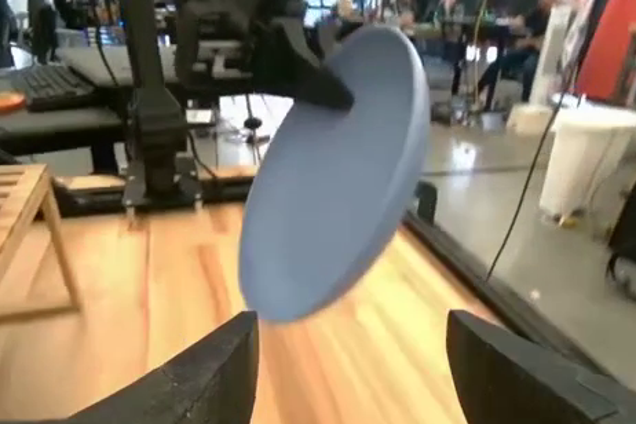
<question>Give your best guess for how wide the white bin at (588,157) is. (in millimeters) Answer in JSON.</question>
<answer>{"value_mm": 417}</answer>
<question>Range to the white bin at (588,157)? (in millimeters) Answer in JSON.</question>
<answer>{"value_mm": 2628}</answer>
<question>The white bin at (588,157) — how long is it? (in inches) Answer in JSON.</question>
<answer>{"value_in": 29.6}</answer>
